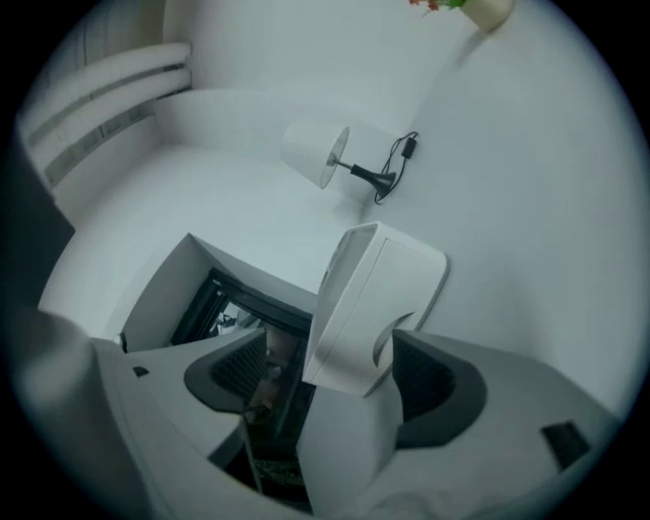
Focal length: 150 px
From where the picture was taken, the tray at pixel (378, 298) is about 0.128 m away.
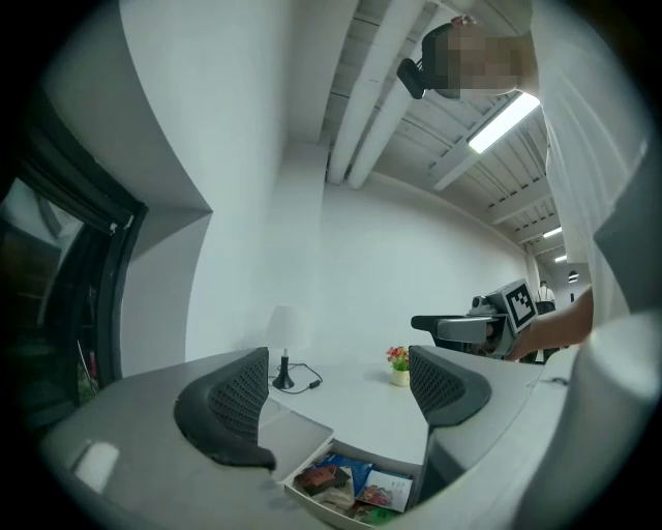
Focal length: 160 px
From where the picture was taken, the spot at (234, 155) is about 0.398 m away.
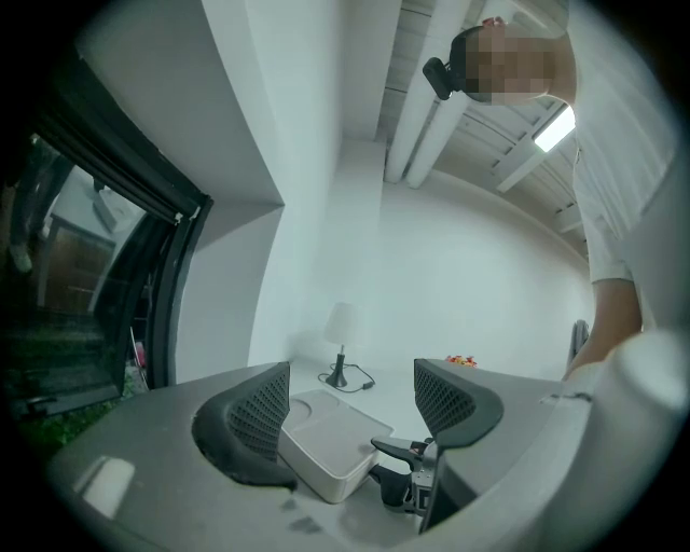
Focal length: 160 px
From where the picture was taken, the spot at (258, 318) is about 0.396 m away.
